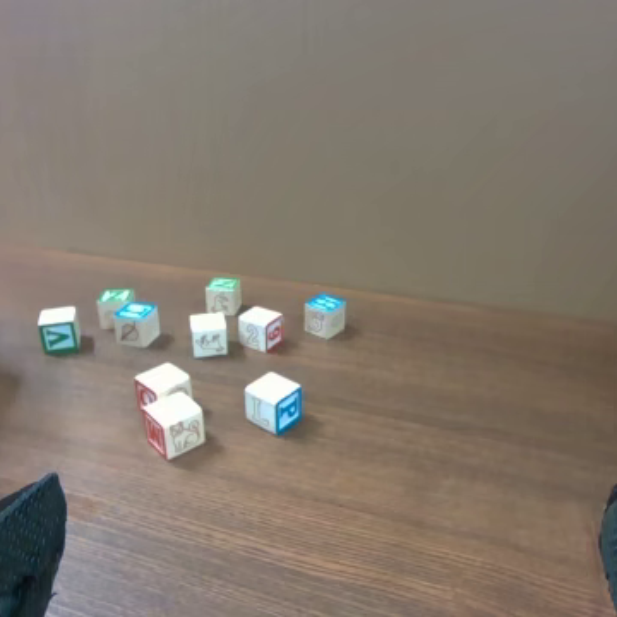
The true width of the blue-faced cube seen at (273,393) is 5 centimeters.
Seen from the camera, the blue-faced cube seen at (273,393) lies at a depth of 40 centimeters.
